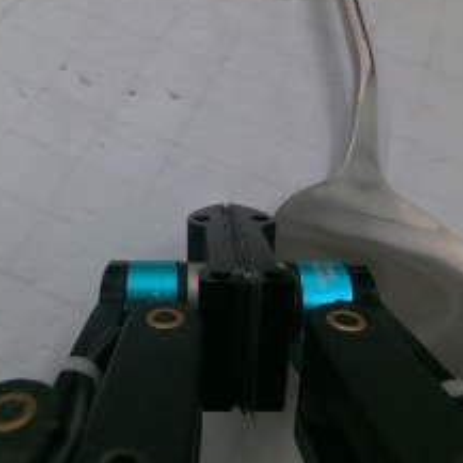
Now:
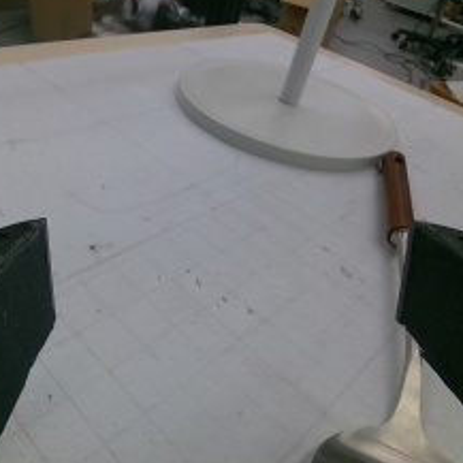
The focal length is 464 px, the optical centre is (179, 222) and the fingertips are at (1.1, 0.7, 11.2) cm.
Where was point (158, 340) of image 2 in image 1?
[60, 192]
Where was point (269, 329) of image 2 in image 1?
[210, 113]
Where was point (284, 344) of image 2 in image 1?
[237, 126]
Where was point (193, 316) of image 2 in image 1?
[96, 136]
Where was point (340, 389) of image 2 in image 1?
[323, 162]
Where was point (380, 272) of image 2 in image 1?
out of view
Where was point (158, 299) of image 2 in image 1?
[35, 129]
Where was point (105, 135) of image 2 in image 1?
out of view
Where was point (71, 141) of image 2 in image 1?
out of view
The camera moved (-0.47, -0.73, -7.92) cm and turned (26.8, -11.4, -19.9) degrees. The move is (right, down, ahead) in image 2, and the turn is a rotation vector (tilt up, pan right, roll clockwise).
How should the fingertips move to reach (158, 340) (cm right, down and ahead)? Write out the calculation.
Same point in image 1: (60, 192)
Lens distortion: small
With the camera's turn undone = (60, 192) rotated by (-26.8, 11.4, 19.9) degrees = (129, 388)
Parallax in y = 388 - 340 = 48 px
Pixels from centre = 388 - 222 = 166 px
Depth = (focal length · move down - pixels from centre · move ahead) / parallax = (464 · (-0.73) - 166 · (-7.92)) / 48 = (-338.72 - (-1314.72)) / 48 = 976 / 48 = 20.3 cm
Right of the camera = (x - centre x) · depth / focal length = (158 - 179) · 20.3 / 464 = -0.9 cm
Down from the camera = (y - centre y) · depth / focal length = (340 - 222) · 20.3 / 464 = 5.2 cm
Offset = (right, down, depth) - fingertips = (-0.9, 5.2, 20.3) - (1.1, 0.7, 11.2) = (-2.0, 4.5, 9.1) cm
Between the fingers? no
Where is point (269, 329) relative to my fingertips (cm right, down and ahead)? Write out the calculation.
Same point in image 1: (210, 113)
Lens distortion: small
With the camera's turn undone = (210, 113) rotated by (-26.8, 11.4, 19.9) degrees = (304, 366)
Parallax in y = 366 - 329 = 37 px
Pixels from centre = 366 - 222 = 144 px
Depth = (focal length · move down - pixels from centre · move ahead) / parallax = (464 · (-0.73) - 144 · (-7.92)) / 37 = (-338.72 - (-1140.48)) / 37 = 801.76 / 37 = 21.7 cm
Right of the camera = (x - centre x) · depth / focal length = (269 - 179) · 21.7 / 464 = 4.2 cm
Down from the camera = (y - centre y) · depth / focal length = (329 - 222) · 21.7 / 464 = 5.0 cm
Offset = (right, down, depth) - fingertips = (4.2, 5.0, 21.7) - (1.1, 0.7, 11.2) = (3.1, 4.3, 10.5) cm
Between the fingers? no
